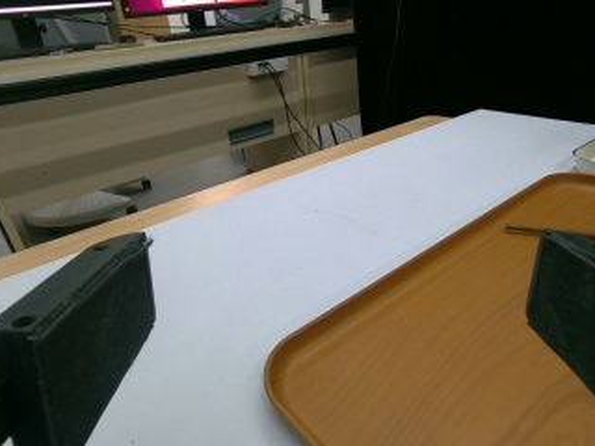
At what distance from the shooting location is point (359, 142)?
659mm

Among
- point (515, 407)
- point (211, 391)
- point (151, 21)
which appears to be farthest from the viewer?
point (151, 21)

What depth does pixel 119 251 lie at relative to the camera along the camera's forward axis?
0.079 meters

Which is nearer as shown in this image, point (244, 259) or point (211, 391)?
point (211, 391)

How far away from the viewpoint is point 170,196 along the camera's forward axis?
79.34 inches

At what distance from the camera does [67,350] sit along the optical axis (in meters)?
0.061

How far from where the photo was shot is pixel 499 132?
0.574 m

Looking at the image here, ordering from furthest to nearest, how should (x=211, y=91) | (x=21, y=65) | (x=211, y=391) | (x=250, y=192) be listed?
(x=211, y=91), (x=21, y=65), (x=250, y=192), (x=211, y=391)

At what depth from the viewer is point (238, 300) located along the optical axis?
0.286m

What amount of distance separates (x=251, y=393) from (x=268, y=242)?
15.8 cm

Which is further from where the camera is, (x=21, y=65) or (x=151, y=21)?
(x=151, y=21)

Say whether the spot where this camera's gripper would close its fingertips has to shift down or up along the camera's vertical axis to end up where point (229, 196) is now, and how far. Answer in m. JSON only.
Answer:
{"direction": "up", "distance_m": 0.040}

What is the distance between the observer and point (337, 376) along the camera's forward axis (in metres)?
0.215

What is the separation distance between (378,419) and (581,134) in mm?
529

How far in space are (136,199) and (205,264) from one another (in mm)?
1808

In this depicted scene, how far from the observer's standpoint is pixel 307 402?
0.202 meters

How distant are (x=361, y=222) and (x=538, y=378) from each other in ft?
0.644

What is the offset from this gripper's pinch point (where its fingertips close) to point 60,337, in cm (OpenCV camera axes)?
(-4.5, 1.0, -5.4)

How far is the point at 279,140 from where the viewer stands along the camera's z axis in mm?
1847

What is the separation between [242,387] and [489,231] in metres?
0.235

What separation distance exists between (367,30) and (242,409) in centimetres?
142.5

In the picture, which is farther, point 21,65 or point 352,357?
point 21,65

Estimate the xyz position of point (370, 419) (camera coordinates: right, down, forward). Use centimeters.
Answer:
(3.5, 9.3, 19.1)

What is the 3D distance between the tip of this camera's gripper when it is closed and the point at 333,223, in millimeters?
261

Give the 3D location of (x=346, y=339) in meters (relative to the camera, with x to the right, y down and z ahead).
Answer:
(0.029, 0.069, 0.238)

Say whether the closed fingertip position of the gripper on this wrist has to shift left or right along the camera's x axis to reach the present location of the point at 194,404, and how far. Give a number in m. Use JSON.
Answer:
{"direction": "left", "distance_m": 0.064}

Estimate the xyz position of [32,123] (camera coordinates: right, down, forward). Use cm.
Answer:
(-76.4, -28.7, 114.6)
